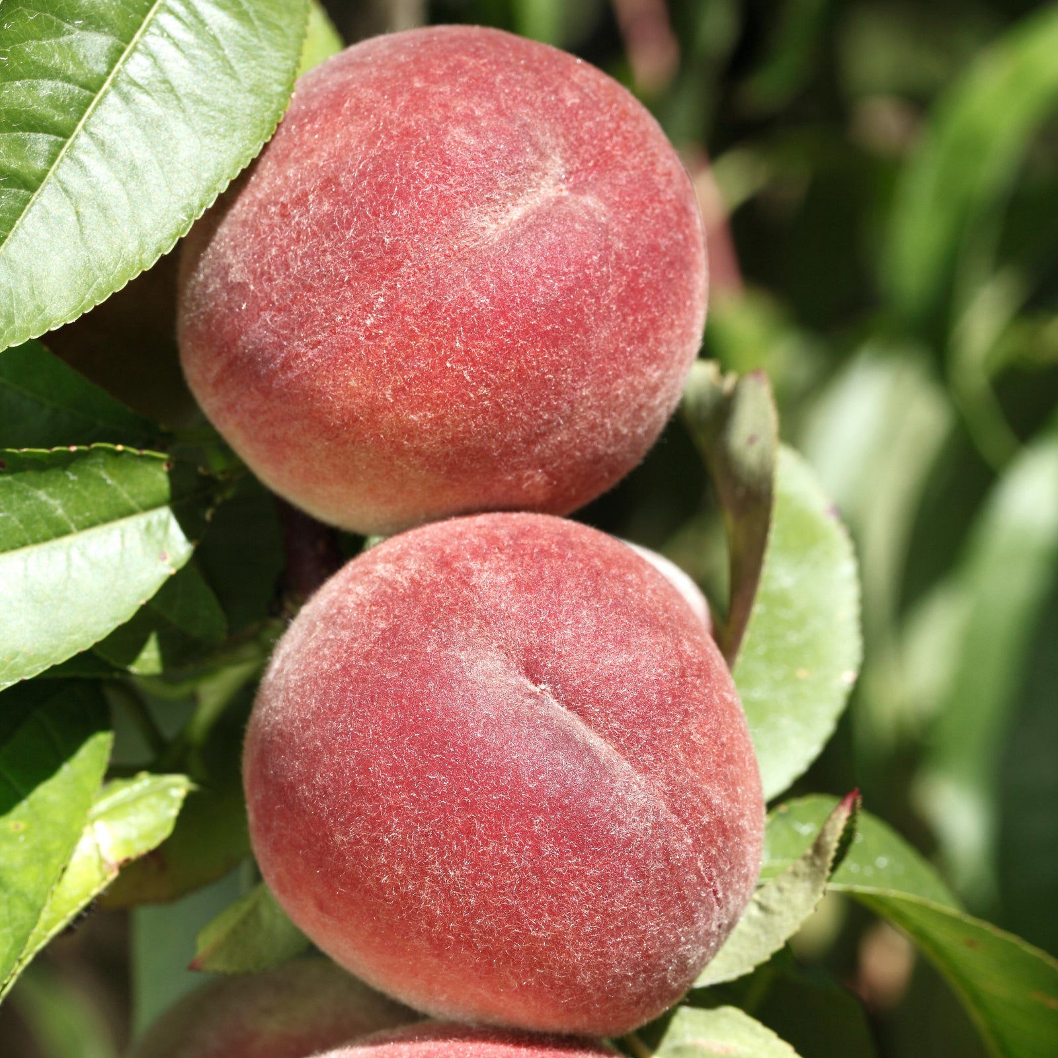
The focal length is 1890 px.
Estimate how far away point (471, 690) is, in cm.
22.6
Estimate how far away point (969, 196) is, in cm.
41.6
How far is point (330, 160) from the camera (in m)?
0.24
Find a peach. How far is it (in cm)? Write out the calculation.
Pixel: (446, 285)
Endpoints: (217, 424), (670, 149)
Span in the image = sqrt((670 - 217)^2 + (424 - 149)^2) = 530 px
Actual span ≈ 6.7 cm
Depth = focal length * actual span / span in the image = 1890 * 6.7 / 530 = 23.9 cm
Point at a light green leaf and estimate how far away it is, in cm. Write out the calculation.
Pixel: (800, 631)
Endpoints: (777, 793), (807, 465)
Span in the image = sqrt((807 - 777)^2 + (793 - 465)^2) = 329 px
Actual span ≈ 5.0 cm
Depth = focal length * actual span / span in the image = 1890 * 5.0 / 329 = 28.7 cm
